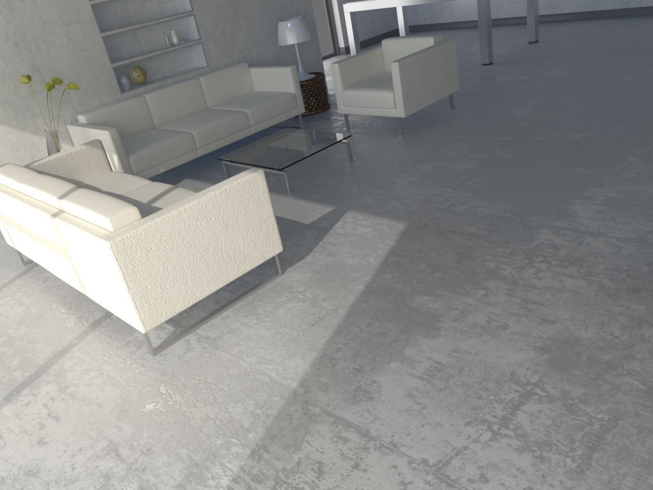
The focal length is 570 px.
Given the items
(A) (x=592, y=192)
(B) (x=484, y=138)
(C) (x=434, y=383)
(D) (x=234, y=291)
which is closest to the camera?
(C) (x=434, y=383)

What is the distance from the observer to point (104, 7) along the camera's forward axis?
4.89m

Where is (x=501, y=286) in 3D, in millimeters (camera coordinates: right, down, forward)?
(764, 182, 2468)

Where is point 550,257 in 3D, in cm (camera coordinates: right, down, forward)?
(103, 6, 260)

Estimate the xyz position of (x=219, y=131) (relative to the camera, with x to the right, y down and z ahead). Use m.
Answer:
(-0.90, -0.95, 4.72)

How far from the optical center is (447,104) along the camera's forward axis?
5237mm

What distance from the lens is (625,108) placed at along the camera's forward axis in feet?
13.8

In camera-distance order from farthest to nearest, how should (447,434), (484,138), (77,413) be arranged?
(484,138) > (77,413) > (447,434)

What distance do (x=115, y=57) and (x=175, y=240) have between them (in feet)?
11.0

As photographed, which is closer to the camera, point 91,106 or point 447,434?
point 447,434

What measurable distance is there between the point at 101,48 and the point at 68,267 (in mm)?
2700

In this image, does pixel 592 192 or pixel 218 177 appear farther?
pixel 218 177

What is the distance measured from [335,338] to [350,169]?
2.04 metres

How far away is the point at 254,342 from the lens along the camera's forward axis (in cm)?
244

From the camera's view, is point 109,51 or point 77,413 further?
point 109,51

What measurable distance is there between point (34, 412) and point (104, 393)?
29 cm

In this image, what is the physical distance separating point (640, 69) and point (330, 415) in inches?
185

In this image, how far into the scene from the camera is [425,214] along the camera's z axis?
10.7 ft

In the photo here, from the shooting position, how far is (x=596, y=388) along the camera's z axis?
1.85 metres

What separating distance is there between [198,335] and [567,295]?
1.61 m

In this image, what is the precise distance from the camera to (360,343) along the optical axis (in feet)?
7.54

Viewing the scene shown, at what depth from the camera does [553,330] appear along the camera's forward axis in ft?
7.05

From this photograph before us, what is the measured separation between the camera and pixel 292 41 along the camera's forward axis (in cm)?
555
